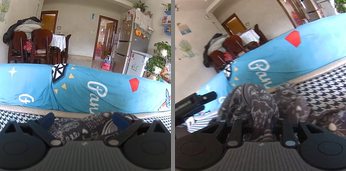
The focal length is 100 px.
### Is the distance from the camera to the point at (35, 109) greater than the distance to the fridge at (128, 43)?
no

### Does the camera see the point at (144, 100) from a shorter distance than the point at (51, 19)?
yes

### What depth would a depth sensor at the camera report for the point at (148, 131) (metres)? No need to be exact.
I'd say 0.06 m.

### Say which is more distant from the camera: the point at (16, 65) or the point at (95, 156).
That's the point at (16, 65).

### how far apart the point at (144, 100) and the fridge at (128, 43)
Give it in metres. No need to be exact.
Roughly 1.98 m in a straight line.

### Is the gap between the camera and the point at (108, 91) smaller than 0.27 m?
no

